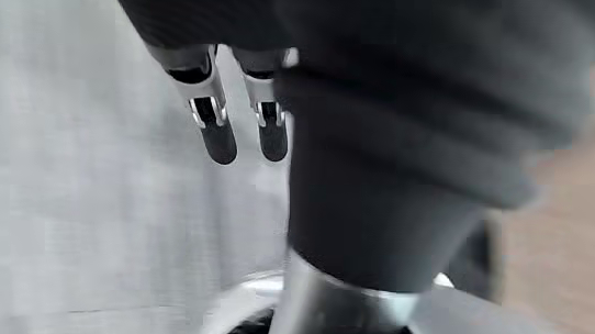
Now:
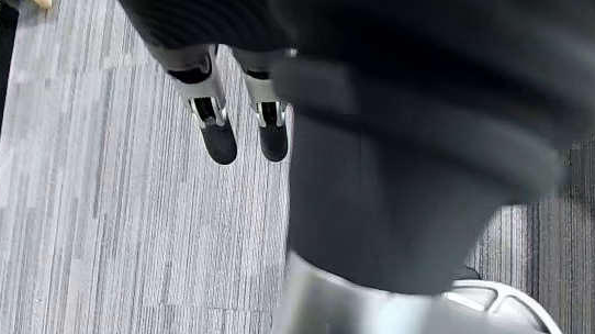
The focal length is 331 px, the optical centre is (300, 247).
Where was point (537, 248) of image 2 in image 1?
hidden
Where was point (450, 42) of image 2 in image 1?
on the gripper
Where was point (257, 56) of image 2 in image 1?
on the gripper
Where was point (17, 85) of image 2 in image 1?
out of view
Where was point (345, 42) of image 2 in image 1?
on the gripper
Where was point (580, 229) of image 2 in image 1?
hidden
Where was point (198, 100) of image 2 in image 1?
on the gripper
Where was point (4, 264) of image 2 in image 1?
out of view
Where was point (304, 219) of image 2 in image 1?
on the gripper
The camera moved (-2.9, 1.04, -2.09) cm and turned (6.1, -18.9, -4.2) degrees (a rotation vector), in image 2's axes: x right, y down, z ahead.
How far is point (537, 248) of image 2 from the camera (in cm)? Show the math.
In image 1: hidden, so can't triangulate
Depth ≈ 58.1 cm
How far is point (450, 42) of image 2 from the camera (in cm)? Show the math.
In image 1: it moves with the camera, so can't triangulate
Depth ≈ 4.5 cm
